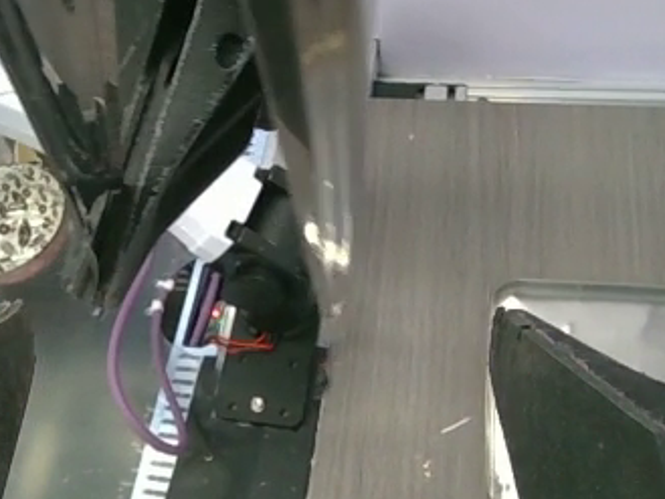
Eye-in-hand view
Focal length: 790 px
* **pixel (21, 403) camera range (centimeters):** 14.0
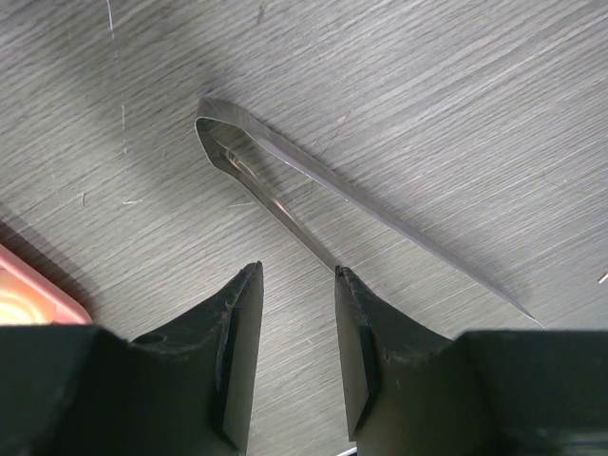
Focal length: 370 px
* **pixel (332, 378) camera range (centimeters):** 27.7
